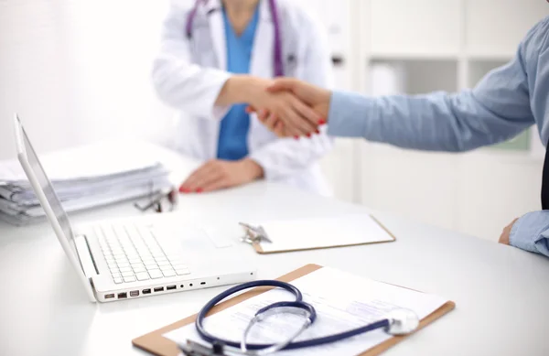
- So how far away from us is the point at (x=459, y=243) in this picture, in cm? Round it. Say it as you would aloud.
- one hundred sixty-six centimetres
- What is the distance between the camera and the wooden clipboard located at (x=382, y=225), in cm? Round it. Say it as you would aloud.
- one hundred seventy-six centimetres
- Could you estimate how far the laptop located at (x=135, y=246) is from the camera, in cm? Round it. Say it as you would aloud.
- one hundred sixty-four centimetres
- Please compare the laptop keyboard located at (x=136, y=253) and the point at (x=182, y=141) and say which is nearer to the camera.
- the laptop keyboard located at (x=136, y=253)
- Which lies at the greater depth: the clipboard located at (x=267, y=238) or the point at (x=383, y=111)?
- the point at (x=383, y=111)
- What distance is the paper document located at (x=323, y=232) from the camera at, in cm? Round it. Say it as you would aloud.
- one hundred seventy-two centimetres
